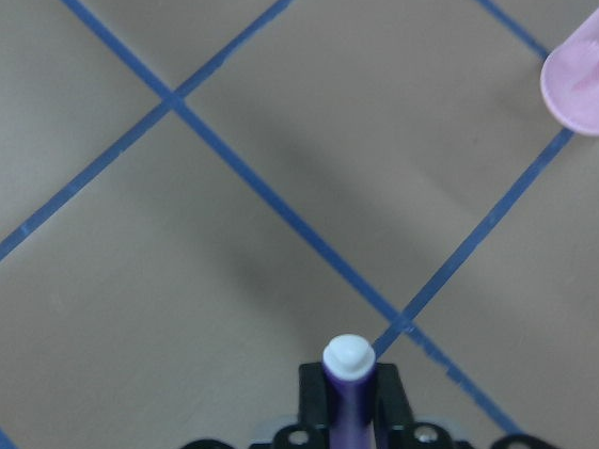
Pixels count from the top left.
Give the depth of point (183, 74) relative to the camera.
Roughly 38.6 cm

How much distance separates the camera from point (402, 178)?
Roughly 37.8 cm

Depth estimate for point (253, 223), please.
Roughly 36.6 cm

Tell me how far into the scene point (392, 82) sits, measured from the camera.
Roughly 39.3 cm

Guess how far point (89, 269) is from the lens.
Roughly 35.4 cm

